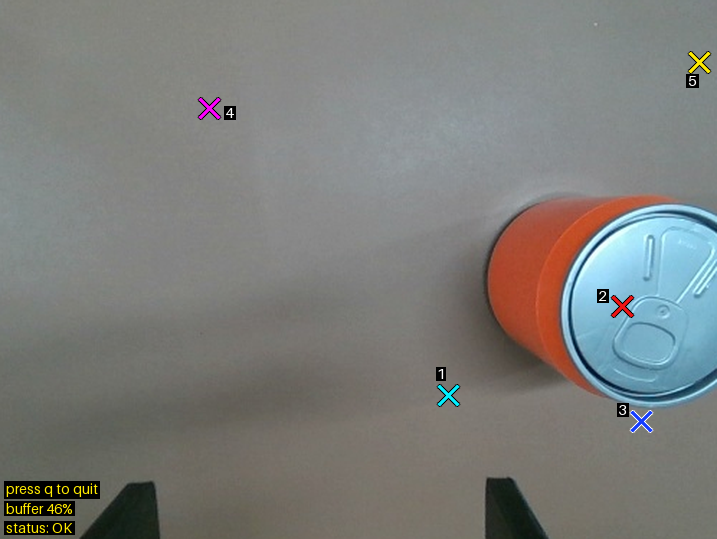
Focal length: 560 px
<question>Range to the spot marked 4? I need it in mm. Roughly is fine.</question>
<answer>613 millimetres</answer>
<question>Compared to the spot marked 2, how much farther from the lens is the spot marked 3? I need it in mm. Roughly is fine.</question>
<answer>227 millimetres</answer>
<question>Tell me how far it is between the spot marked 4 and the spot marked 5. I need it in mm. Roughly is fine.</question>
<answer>543 millimetres</answer>
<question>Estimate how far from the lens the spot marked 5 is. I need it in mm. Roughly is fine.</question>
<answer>617 millimetres</answer>
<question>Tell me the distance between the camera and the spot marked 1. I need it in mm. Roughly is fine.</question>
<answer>659 millimetres</answer>
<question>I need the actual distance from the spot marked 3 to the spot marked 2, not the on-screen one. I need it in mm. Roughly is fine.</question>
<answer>306 millimetres</answer>
